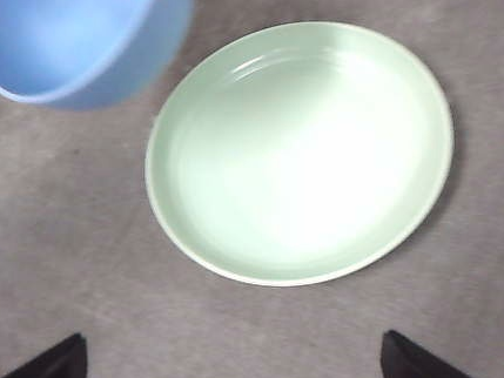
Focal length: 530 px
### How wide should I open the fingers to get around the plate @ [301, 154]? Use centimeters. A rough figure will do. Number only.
20

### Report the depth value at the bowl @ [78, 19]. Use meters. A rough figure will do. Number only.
0.34

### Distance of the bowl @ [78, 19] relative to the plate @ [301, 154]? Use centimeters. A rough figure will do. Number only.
17

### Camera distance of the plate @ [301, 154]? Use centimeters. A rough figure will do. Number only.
37

